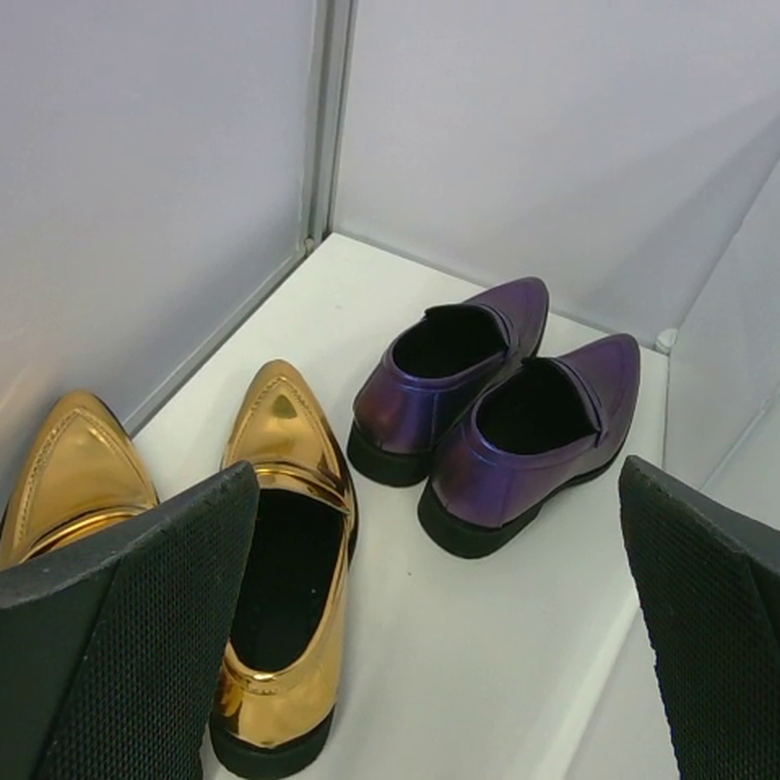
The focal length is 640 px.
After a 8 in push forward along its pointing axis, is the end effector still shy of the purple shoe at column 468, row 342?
yes
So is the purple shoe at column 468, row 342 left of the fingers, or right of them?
right
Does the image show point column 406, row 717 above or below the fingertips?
below
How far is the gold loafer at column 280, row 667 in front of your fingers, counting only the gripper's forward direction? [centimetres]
approx. 1.2 cm
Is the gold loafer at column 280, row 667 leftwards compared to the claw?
yes
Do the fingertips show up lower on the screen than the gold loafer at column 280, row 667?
no
